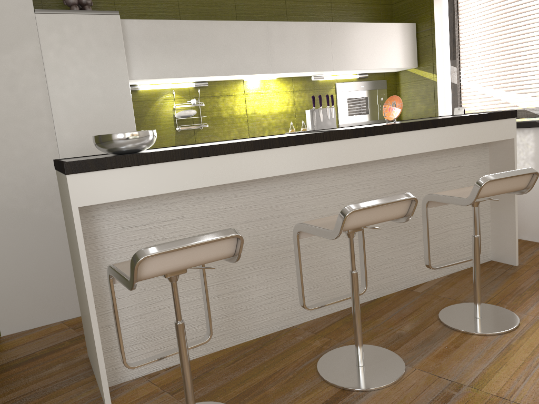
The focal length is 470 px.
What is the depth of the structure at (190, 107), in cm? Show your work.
Opposite edges: (198, 88), (198, 129)
True size: about 34.4 cm
Size in pixels = 129 - 88 = 41 px
Distance from the camera = focal length * true size / size in pixels = 470 * 34.4 / 41 = 394.3 cm
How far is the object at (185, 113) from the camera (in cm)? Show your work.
Opposite edges: (175, 115), (196, 112)
True size: about 17.9 cm
Size in pixels = sqrt((196 - 175)^2 + (115 - 112)^2) = 21 px
Distance from the camera = focal length * true size / size in pixels = 470 * 17.9 / 21 = 400.6 cm
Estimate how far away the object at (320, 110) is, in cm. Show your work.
Opposite edges: (319, 95), (321, 122)
True size: about 26.3 cm
Size in pixels = sqrt((321 - 319)^2 + (122 - 95)^2) = 27 px
Distance from the camera = focal length * true size / size in pixels = 470 * 26.3 / 27 = 457.8 cm
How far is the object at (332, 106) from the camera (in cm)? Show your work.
Opposite edges: (331, 94), (333, 118)
True size: about 23.2 cm
Size in pixels = sqrt((333 - 331)^2 + (118 - 94)^2) = 24 px
Distance from the camera = focal length * true size / size in pixels = 470 * 23.2 / 24 = 454.3 cm
